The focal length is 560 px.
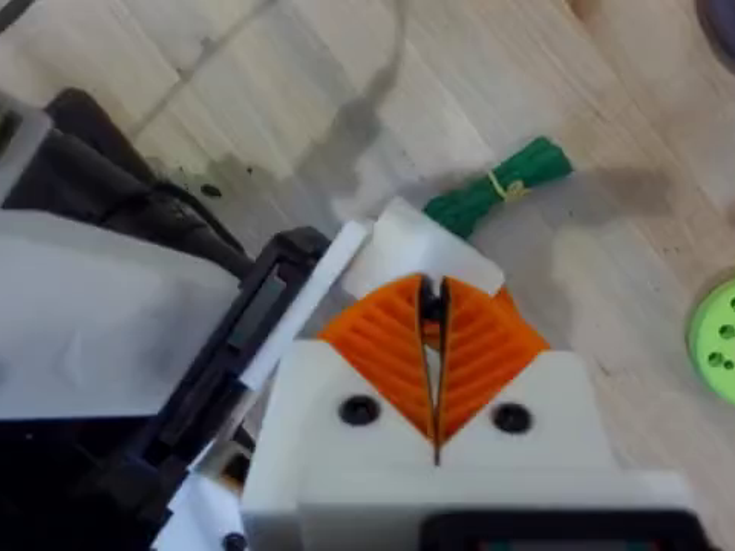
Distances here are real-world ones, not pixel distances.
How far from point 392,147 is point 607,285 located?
0.563 ft

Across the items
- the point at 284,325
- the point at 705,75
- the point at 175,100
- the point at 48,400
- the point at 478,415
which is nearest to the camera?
the point at 478,415

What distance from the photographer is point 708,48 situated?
330mm

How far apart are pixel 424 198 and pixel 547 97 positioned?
103mm

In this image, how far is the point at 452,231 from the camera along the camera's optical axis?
0.36m

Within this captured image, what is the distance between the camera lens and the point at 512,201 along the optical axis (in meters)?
0.37

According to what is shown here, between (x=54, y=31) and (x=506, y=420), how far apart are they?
421 mm

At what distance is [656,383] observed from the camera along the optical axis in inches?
14.53

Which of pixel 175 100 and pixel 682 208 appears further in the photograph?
pixel 175 100

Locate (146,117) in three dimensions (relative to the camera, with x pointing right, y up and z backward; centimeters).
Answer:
(-15.2, 11.0, -40.3)

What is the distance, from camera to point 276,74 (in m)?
0.38

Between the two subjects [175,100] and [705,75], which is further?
[175,100]

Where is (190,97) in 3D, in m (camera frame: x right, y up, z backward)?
(-0.120, 0.122, -0.395)

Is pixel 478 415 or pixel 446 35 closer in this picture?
pixel 478 415

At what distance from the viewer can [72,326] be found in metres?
0.16

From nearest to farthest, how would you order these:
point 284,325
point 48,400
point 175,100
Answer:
point 48,400 → point 284,325 → point 175,100

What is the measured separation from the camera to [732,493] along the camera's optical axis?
372 mm

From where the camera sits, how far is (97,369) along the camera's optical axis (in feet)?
0.57

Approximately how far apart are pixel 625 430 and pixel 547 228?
6.03 inches

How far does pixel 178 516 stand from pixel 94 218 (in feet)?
0.40

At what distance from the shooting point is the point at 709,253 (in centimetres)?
34.9

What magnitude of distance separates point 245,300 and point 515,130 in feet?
0.77

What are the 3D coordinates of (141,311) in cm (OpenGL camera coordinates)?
(-6.8, -1.1, -17.8)
